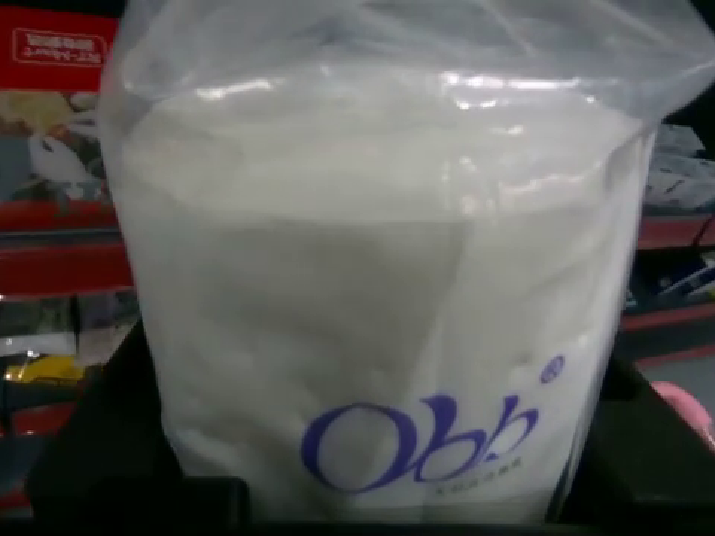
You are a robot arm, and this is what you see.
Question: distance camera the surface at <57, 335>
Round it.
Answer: 0.63 m

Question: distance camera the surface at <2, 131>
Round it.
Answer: 0.24 m

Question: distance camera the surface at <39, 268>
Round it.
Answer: 0.30 m

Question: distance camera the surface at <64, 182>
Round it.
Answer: 0.28 m

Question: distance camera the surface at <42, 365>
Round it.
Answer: 0.63 m

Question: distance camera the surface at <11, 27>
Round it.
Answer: 0.23 m

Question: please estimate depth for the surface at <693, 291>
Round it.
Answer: 1.23 m

